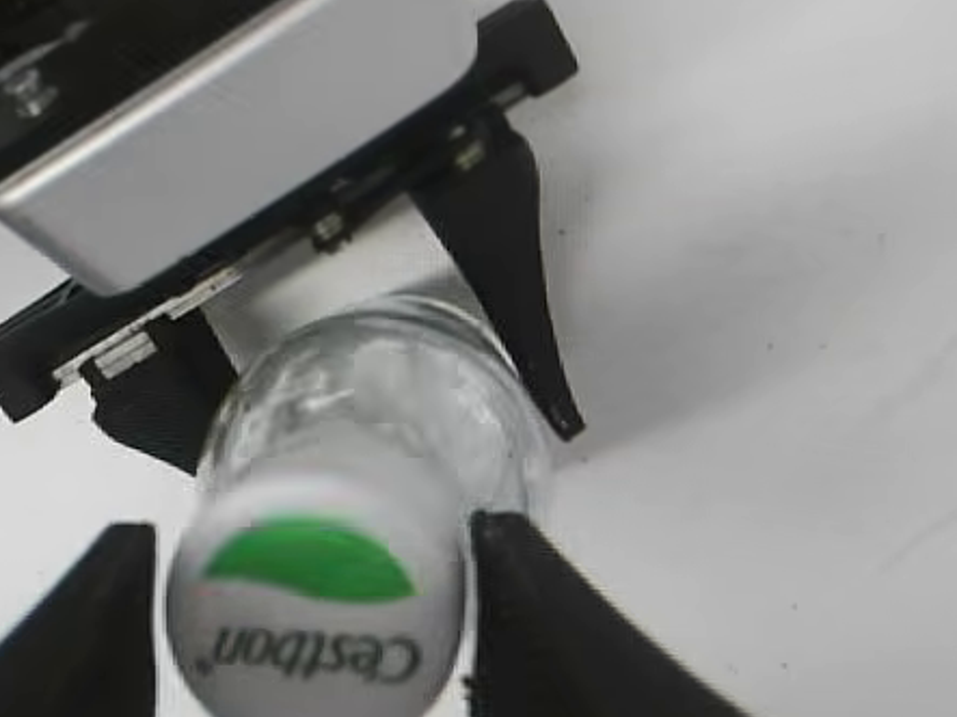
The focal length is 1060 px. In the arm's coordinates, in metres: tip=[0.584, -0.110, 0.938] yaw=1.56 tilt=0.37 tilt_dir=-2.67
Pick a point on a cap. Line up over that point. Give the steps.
Cap: at (316, 629)
Where the gripper would land: (314, 606)
Offset right in the picture ≈ 0.003 m
Offset up in the picture ≈ 0.002 m
Picture right, in the arm's axes = (cos(yaw), sin(yaw)) = (cos(1.56), sin(1.56)) = (0.011, 1.000)
Picture up, in the arm's axes = (-sin(yaw), cos(yaw)) = (-1.000, 0.011)
Move = offset right · picture right + offset up · picture up = 0.003 · (0.011, 1.000) + 0.002 · (-1.000, 0.011) = (-0.002, 0.003) m
Target = tip + move = (0.584, -0.110) + (-0.002, 0.003) = (0.582, -0.107) m
Distance to move = √((-0.002)² + 0.003²) = 0.004 m
Lined up to begin with (within 0.02 m)? 0.004 < 0.02, so yes
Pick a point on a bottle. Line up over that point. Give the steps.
Bottle: at (374, 402)
Where the gripper would land: (314, 606)
Offset right in the picture ≈ 0.004 m
Offset up in the picture ≈ 0.020 m
Picture right, in the arm's axes = (cos(yaw), sin(yaw)) = (cos(1.56), sin(1.56)) = (0.011, 1.000)
Picture up, in the arm's axes = (-sin(yaw), cos(yaw)) = (-1.000, 0.011)
Move = offset right · picture right + offset up · picture up = 0.004 · (0.011, 1.000) + 0.020 · (-1.000, 0.011) = (-0.020, 0.004) m
Target = tip + move = (0.584, -0.110) + (-0.020, 0.004) = (0.564, -0.106) m
Distance to move = √((-0.020)² + 0.004²) = 0.02040 m
Lined up to begin with (within 0.02 m)? 0.02040 ≥ 0.02, so no
